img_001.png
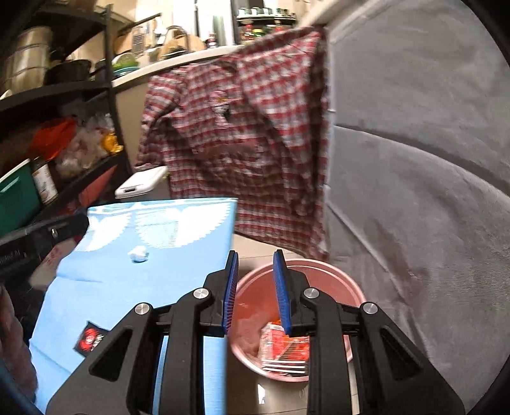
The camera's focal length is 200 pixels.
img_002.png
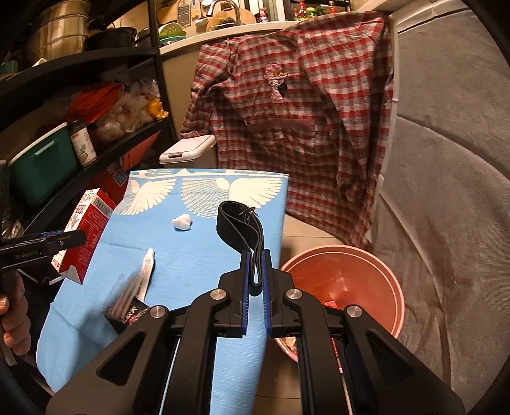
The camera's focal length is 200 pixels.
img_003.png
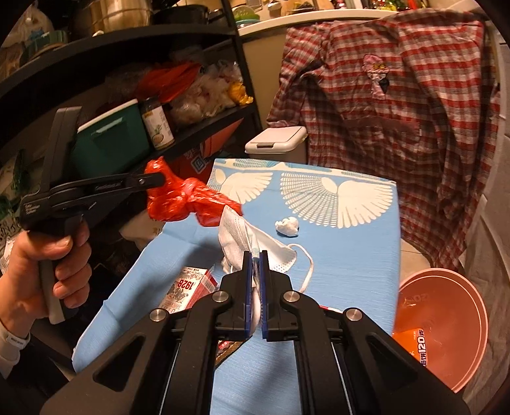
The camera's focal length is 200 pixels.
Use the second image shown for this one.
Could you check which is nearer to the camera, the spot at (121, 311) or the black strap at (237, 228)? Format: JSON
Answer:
{"answer": "black strap at (237, 228)"}
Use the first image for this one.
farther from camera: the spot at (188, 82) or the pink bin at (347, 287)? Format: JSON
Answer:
{"answer": "spot at (188, 82)"}
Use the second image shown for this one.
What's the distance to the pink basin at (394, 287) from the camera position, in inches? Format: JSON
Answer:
{"answer_in": 10.9}
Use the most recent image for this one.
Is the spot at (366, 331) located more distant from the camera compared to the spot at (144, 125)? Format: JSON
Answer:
{"answer": false}
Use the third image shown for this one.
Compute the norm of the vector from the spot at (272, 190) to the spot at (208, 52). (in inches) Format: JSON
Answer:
{"answer_in": 30.9}
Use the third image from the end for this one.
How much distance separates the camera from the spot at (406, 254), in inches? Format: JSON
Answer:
{"answer_in": 7.7}
